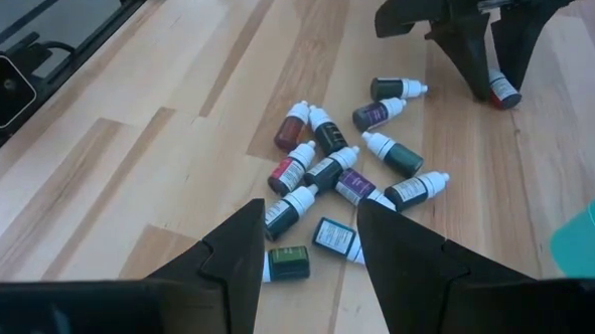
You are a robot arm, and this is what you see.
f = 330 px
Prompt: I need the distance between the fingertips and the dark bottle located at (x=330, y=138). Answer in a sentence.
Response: The dark bottle located at (x=330, y=138) is located 144 mm from the end effector's fingertips.

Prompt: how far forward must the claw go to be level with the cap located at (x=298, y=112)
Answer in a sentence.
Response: The remaining forward travel before the fingers are even with the cap located at (x=298, y=112) is 160 mm.

